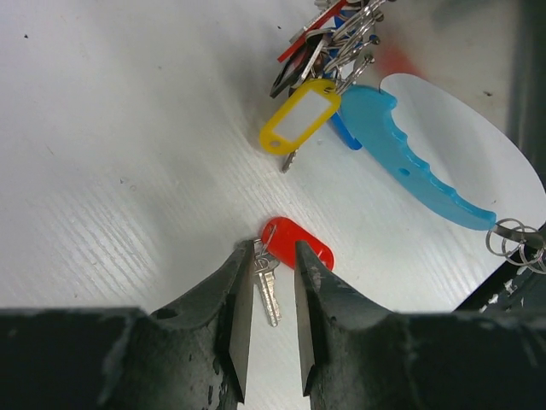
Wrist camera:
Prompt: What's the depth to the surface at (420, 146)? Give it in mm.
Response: Estimated at 212 millimeters.

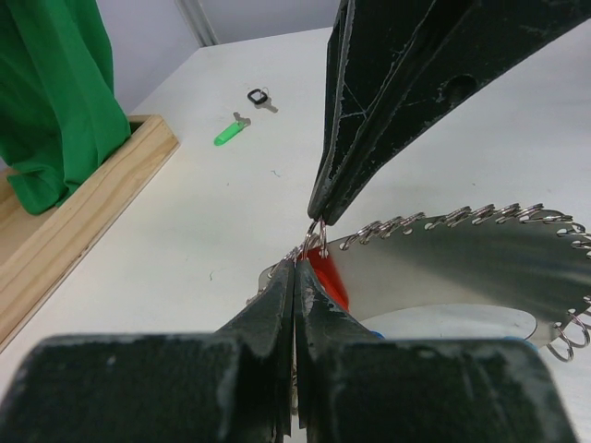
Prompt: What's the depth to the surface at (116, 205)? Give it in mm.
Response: Estimated at 438 millimeters.

